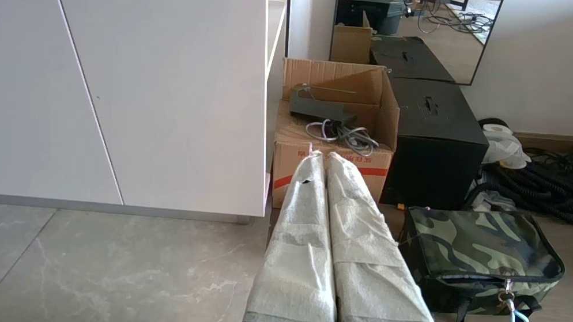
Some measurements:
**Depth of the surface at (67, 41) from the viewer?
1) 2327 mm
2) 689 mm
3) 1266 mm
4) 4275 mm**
2

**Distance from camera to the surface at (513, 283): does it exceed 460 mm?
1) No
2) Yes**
2

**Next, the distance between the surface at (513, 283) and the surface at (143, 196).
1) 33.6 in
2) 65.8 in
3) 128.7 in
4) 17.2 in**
1

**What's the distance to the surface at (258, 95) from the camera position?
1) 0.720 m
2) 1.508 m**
1

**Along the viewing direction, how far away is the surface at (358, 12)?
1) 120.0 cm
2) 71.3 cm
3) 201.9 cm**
1

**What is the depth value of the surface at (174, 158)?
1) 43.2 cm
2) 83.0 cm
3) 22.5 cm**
2

